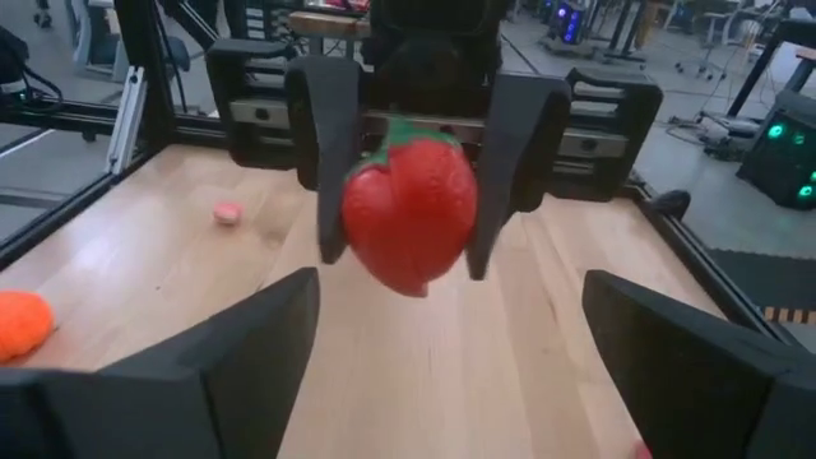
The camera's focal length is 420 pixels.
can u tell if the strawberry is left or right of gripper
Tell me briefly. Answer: Left, no doubt.
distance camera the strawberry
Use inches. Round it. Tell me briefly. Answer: Maybe 5in.
